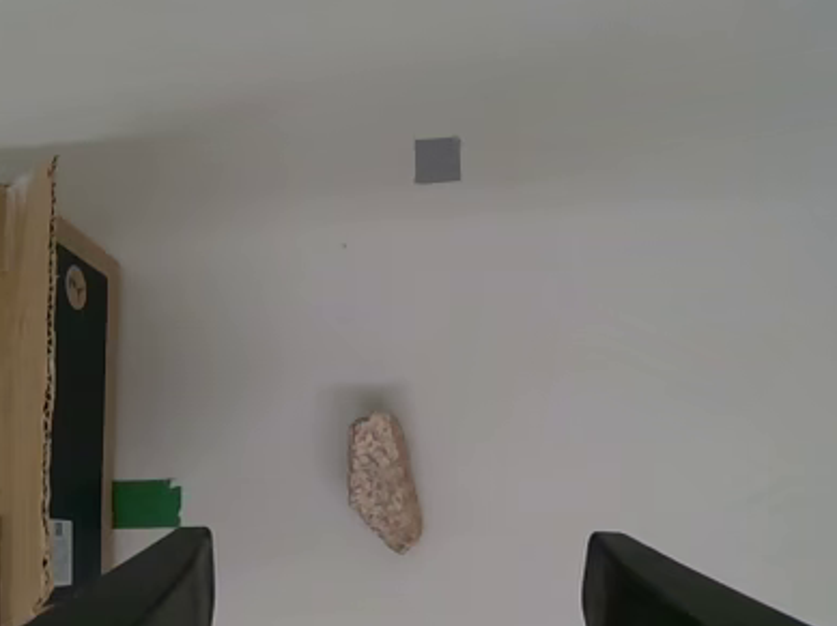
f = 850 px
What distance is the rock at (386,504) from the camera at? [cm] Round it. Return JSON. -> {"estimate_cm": 40}
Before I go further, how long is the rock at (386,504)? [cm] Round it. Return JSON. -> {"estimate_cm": 7}
